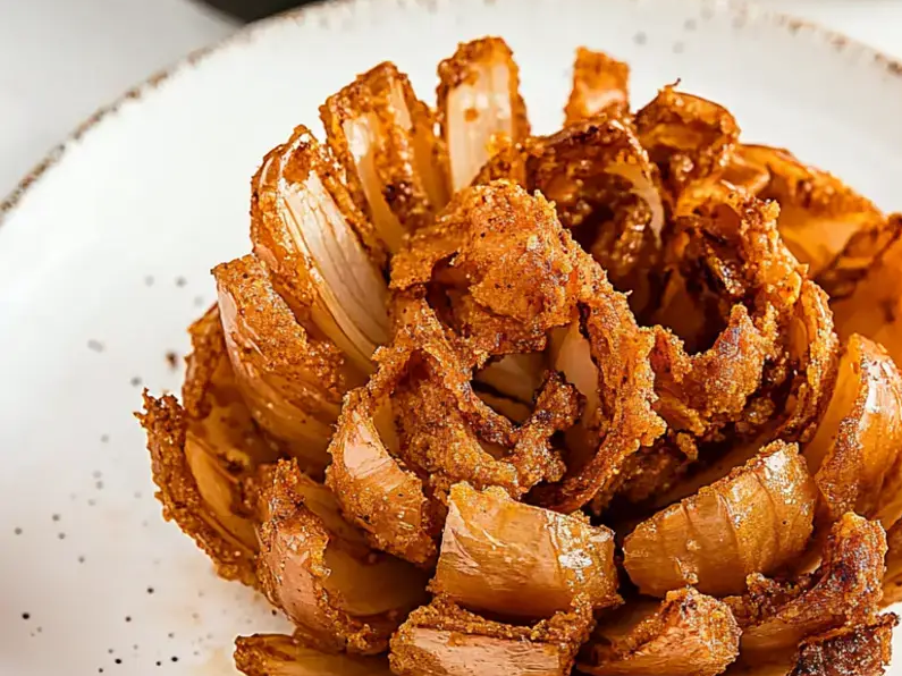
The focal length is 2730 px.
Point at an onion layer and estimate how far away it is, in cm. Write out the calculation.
Pixel: (727, 529)
Opposite edges: (632, 579), (811, 483)
Apparent size = sqrt((811 - 632)^2 + (579 - 483)^2) = 203 px
True size ≈ 2.8 cm
Distance = focal length * true size / apparent size = 2730 * 2.8 / 203 = 37.7 cm
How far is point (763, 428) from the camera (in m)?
0.388
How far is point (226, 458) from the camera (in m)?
0.403
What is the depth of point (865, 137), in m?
0.485
